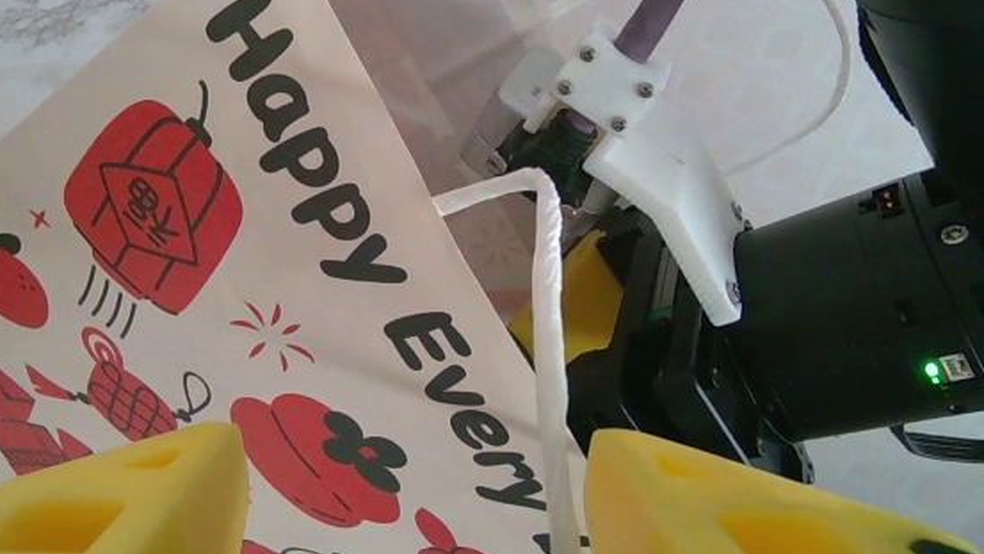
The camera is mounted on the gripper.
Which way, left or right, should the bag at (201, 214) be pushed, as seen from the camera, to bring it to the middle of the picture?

right

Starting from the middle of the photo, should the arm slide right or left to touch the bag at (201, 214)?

left

